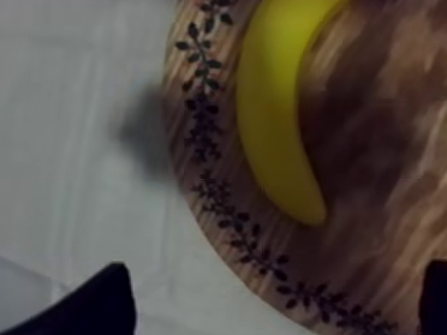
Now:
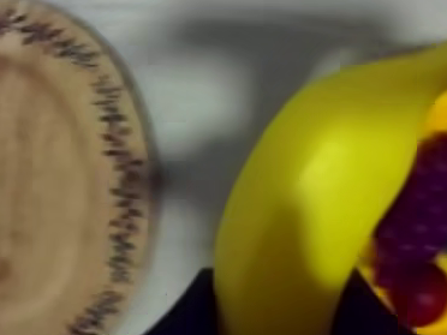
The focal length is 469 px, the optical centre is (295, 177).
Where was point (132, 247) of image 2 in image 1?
out of view
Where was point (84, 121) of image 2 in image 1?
out of view
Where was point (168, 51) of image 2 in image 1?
out of view
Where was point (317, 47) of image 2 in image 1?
out of view
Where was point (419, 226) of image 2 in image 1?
out of view
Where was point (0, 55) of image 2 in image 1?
out of view
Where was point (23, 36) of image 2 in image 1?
out of view
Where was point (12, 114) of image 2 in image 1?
out of view
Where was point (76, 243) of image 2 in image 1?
out of view
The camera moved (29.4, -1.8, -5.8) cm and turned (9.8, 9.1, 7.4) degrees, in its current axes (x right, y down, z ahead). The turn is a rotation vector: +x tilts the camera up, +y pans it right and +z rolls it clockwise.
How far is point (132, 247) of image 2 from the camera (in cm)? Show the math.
Same point in image 1: out of view, so can't triangulate
Depth by eye ~ 31.4 cm
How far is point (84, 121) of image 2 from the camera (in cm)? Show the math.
Same point in image 1: out of view, so can't triangulate
Depth by eye ~ 31.0 cm
